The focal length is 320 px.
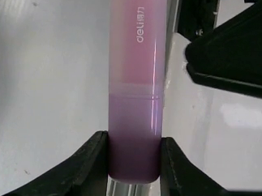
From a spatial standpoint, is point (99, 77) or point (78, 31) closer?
point (78, 31)

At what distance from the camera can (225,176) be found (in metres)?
0.59

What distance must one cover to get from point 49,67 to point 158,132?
7.32 inches

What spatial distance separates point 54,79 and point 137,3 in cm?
18.9

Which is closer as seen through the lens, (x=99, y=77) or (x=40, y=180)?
(x=40, y=180)

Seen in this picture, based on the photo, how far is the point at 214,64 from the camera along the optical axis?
5.38 inches

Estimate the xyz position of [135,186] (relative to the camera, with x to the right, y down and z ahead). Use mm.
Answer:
(6, 112, 398)

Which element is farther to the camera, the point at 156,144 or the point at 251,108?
the point at 251,108

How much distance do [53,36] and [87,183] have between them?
226 millimetres

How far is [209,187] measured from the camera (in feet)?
0.27

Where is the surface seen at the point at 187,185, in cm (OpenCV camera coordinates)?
(1.5, 2.4, 8.5)

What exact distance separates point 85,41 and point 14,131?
0.373 ft

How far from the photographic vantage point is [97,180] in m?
0.11

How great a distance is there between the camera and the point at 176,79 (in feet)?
1.45

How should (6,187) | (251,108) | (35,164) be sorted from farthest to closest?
(251,108), (35,164), (6,187)

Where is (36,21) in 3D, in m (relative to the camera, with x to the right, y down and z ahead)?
(-0.082, -0.067, 0.283)

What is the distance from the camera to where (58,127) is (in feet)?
1.00

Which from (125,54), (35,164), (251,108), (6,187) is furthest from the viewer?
(251,108)

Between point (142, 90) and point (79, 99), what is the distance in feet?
0.65

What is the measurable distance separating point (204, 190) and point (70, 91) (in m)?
0.25

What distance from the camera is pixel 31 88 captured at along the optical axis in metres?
0.28

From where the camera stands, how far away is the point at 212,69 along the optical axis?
13.7cm

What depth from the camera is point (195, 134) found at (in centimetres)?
49.4
